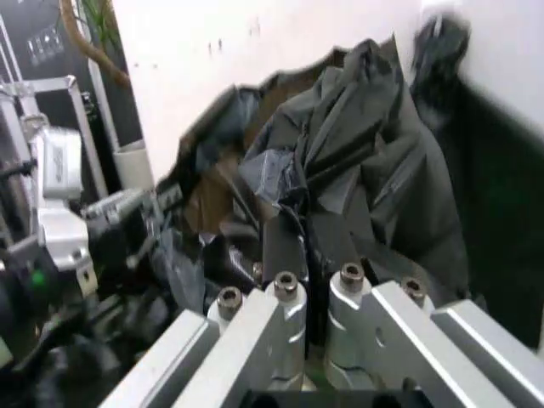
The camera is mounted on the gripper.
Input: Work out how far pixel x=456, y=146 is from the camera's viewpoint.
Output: 17.0 in.
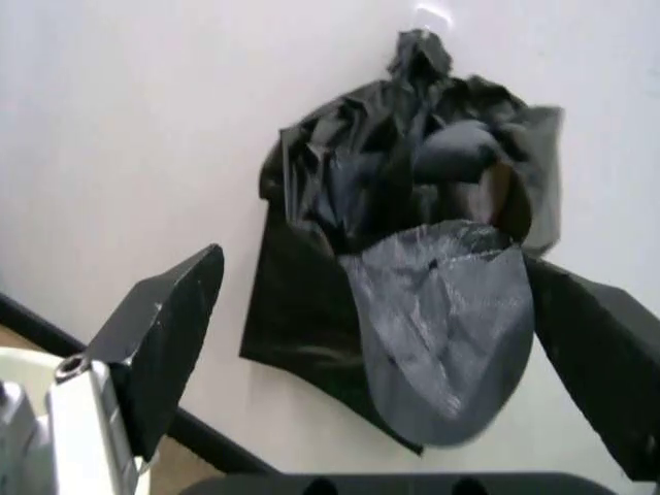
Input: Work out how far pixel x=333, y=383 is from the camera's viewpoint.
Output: 20.3 in.
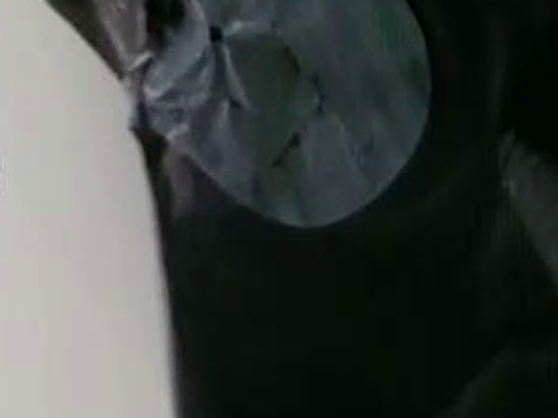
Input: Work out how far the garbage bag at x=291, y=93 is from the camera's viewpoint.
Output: 5.0 in.
